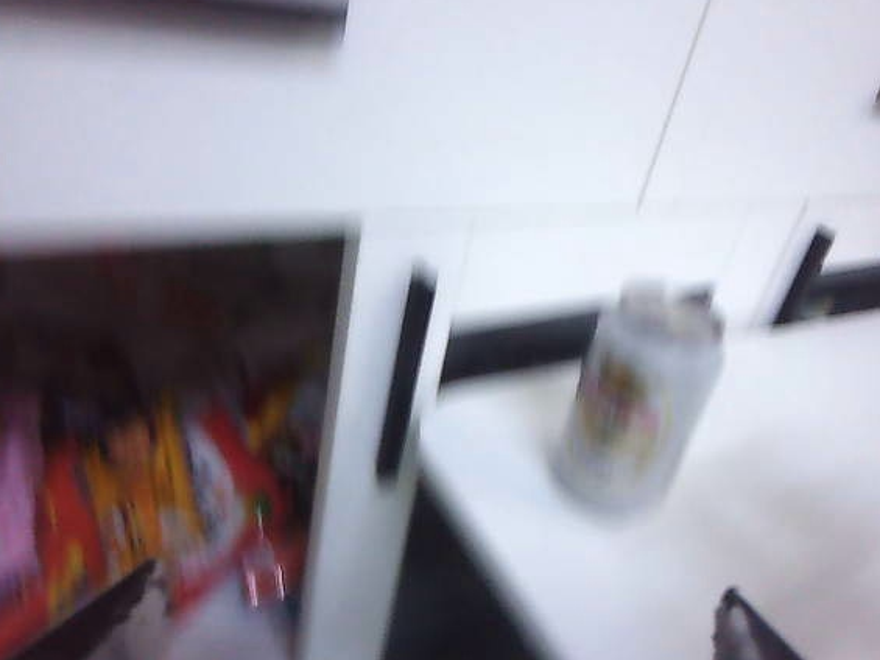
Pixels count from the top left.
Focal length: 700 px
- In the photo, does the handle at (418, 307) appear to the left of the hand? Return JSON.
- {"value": true}
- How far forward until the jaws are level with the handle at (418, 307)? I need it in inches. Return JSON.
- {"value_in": 11.0}
